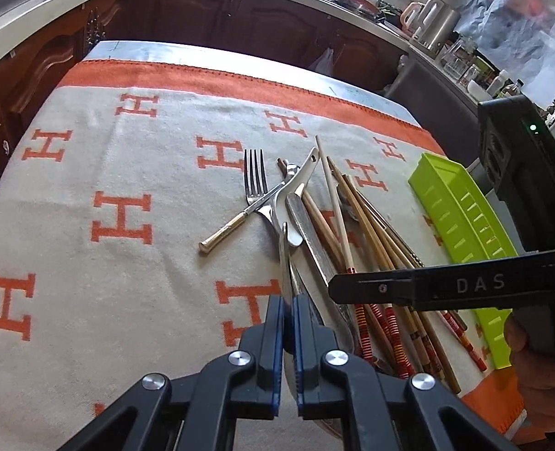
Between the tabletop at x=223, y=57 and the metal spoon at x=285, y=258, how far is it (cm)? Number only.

37.1

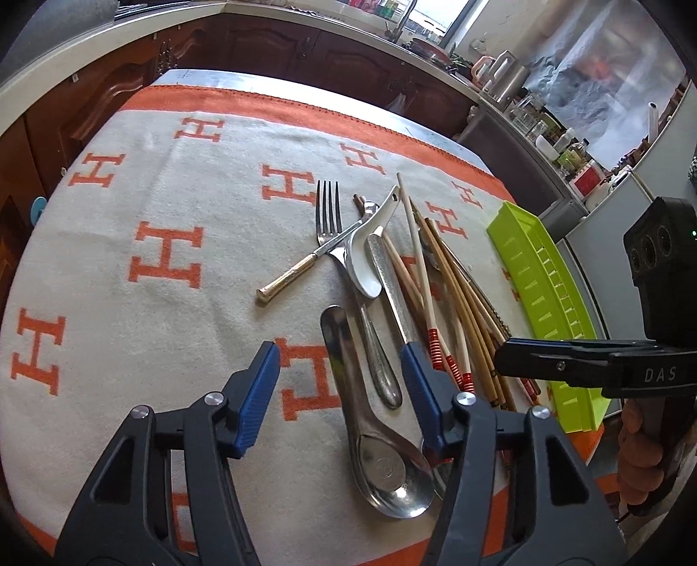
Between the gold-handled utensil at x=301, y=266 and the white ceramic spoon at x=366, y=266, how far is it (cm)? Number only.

4.8

